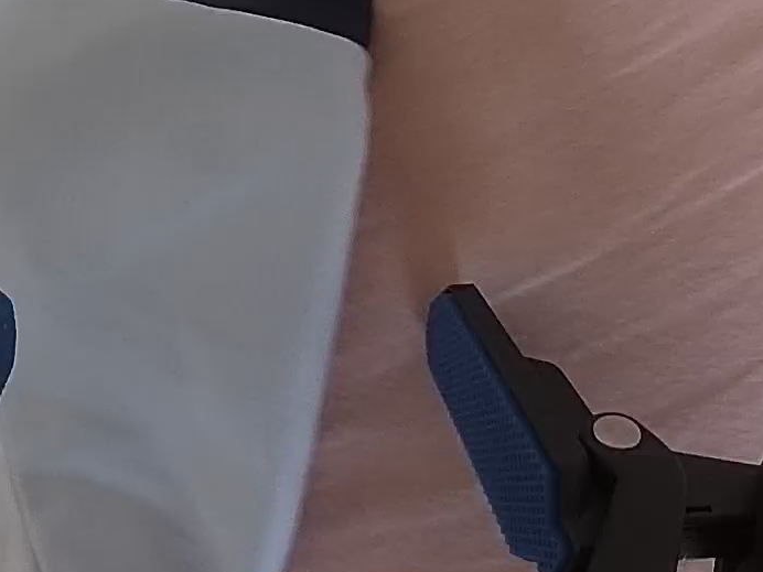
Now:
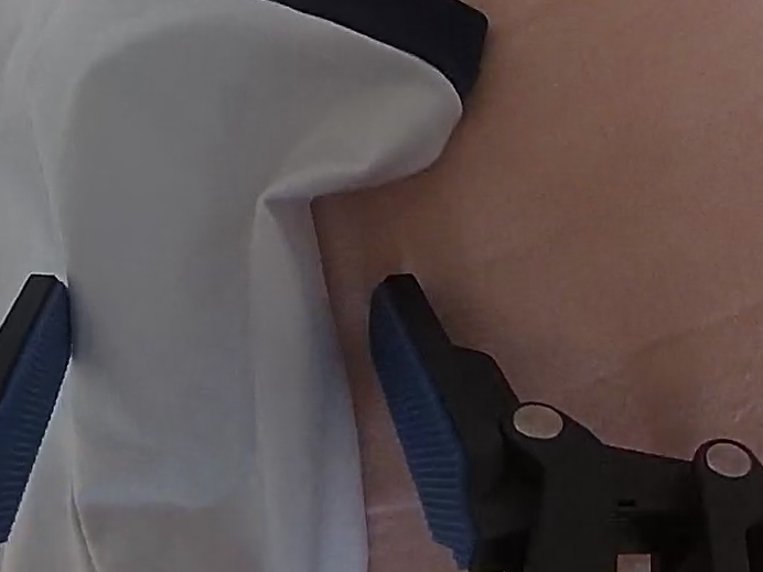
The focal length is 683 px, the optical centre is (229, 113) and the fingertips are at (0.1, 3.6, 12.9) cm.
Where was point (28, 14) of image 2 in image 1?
out of view
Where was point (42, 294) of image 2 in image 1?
out of view
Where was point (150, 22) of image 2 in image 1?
[68, 30]
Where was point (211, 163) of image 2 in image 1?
[125, 162]
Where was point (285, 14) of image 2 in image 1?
[199, 12]
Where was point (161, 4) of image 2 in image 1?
[78, 12]
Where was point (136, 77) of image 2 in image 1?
[55, 84]
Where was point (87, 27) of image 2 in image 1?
[4, 37]
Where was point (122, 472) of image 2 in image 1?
[61, 447]
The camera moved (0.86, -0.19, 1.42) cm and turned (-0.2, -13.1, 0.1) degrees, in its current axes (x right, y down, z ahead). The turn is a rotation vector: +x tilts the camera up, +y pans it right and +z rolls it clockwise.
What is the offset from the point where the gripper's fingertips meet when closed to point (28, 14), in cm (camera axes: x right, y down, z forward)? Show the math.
In image 1: out of view, so can't triangulate
Depth by eye ≈ 19.2 cm
Right of the camera ≈ -5.9 cm
Down from the camera ≈ -2.9 cm
Offset = (right, down, depth) - fingertips = (-5.9, -2.9, 19.2) - (0.1, 3.6, 12.9) = (-6.0, -6.5, 6.3) cm
Between the fingers? no
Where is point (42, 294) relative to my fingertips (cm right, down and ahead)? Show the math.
In image 1: out of view, so can't triangulate
Depth by eye ≈ 11.3 cm
Right of the camera ≈ -3.3 cm
Down from the camera ≈ 3.2 cm
Offset = (right, down, depth) - fingertips = (-3.3, 3.2, 11.3) - (0.1, 3.6, 12.9) = (-3.4, -0.4, -1.6) cm
Between the fingers? maybe
